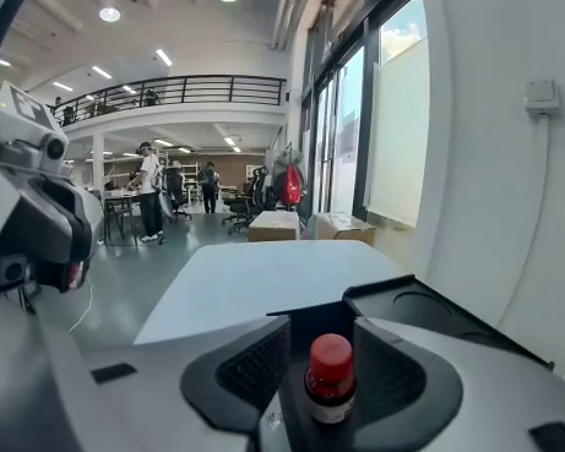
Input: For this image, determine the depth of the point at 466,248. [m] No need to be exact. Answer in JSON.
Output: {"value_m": 0.4}
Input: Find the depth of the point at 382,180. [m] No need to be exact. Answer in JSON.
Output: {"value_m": 1.3}
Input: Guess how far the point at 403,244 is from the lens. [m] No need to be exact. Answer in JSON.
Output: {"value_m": 1.2}
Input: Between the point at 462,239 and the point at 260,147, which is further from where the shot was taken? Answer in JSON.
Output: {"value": "point at 260,147"}
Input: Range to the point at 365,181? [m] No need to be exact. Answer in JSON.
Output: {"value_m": 1.5}
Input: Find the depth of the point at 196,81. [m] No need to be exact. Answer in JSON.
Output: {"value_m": 4.1}
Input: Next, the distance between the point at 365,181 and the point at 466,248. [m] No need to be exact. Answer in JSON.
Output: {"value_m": 1.2}
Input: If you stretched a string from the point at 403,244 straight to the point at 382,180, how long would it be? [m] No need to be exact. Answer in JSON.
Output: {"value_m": 0.5}
